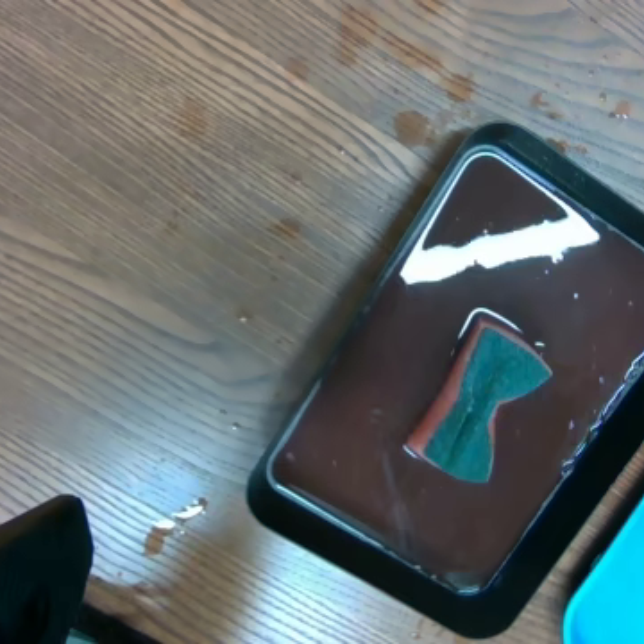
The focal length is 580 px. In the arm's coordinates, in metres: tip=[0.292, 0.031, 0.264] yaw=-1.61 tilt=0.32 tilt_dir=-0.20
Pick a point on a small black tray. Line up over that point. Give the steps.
Small black tray: pixel (480, 610)
Where the gripper would land: (347, 317)
Error right in the image ≈ 0.088 m
Error up in the image ≈ -0.194 m
Image right, in the arm's axes = (cos(yaw), sin(yaw)) = (cos(-1.61), sin(-1.61)) = (-0.039, -0.999)
Image up, in the arm's axes = (-sin(yaw), cos(yaw)) = (0.999, -0.039)
Move = error right * image right + error up * image up = 0.088 * (-0.039, -0.999) + (-0.194) * (0.999, -0.039) = (-0.197, -0.080) m
Target = tip + move = (0.292, 0.031) + (-0.197, -0.080) = (0.095, -0.049) m
Length of the move = sqrt((-0.197)^2 + (-0.080)^2) = 0.213 m
Already lined up (within 0.02 m)? 0.213 >= 0.02, so no
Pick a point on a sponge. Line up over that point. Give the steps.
Sponge: pixel (499, 369)
Where the gripper would land: (347, 317)
Error right in the image ≈ 0.096 m
Error up in the image ≈ -0.032 m
Image right, in the arm's axes = (cos(yaw), sin(yaw)) = (cos(-1.61), sin(-1.61)) = (-0.039, -0.999)
Image up, in the arm's axes = (-sin(yaw), cos(yaw)) = (0.999, -0.039)
Move = error right * image right + error up * image up = 0.096 * (-0.039, -0.999) + (-0.032) * (0.999, -0.039) = (-0.036, -0.095) m
Target = tip + move = (0.292, 0.031) + (-0.036, -0.095) = (0.256, -0.064) m
Length of the move = sqrt((-0.036)^2 + (-0.095)^2) = 0.102 m
Already lined up (within 0.02 m)? 0.102 >= 0.02, so no
